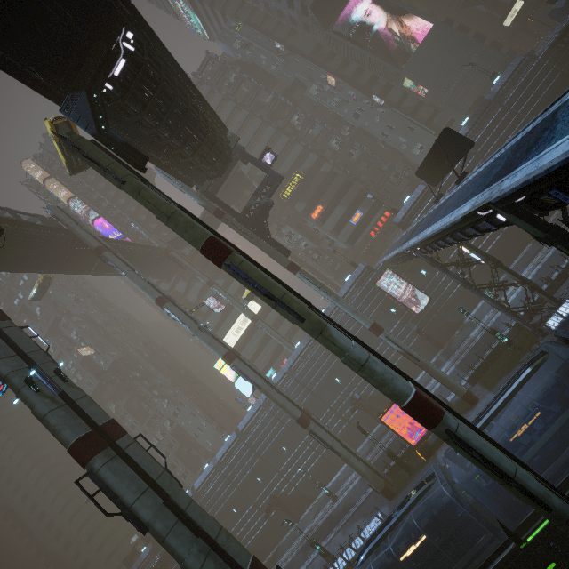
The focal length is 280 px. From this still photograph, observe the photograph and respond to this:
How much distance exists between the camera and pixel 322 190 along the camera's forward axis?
47.8 m

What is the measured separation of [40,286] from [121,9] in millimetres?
41162

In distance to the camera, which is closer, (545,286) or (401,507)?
(401,507)

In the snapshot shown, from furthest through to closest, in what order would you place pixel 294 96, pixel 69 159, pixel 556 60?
pixel 294 96, pixel 556 60, pixel 69 159

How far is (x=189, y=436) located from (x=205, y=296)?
31.9 metres

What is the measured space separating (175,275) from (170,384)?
76.7ft

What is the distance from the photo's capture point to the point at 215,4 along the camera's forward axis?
5738cm

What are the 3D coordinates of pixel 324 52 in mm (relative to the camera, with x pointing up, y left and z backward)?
(42128, -7196, -51750)

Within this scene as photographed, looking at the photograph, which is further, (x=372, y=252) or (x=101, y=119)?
(x=372, y=252)

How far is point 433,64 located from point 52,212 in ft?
190

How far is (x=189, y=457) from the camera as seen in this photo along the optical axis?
59.5 metres

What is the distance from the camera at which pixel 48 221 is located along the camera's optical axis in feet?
103

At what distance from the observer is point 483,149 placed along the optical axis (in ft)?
111

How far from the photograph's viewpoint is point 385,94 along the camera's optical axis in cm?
5006

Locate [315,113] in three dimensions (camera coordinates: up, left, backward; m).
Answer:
(30.55, -5.47, -50.78)

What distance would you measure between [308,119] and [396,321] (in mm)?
38543

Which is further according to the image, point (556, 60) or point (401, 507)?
point (556, 60)

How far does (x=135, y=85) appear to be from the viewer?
13.8 metres

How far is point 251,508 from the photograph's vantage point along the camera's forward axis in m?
40.2

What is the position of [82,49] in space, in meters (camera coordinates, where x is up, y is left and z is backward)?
(10.24, 8.81, -12.39)

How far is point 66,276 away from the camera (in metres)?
71.6

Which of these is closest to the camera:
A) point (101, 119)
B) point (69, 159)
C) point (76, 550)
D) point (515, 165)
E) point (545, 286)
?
point (515, 165)

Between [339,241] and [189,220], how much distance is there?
136 feet
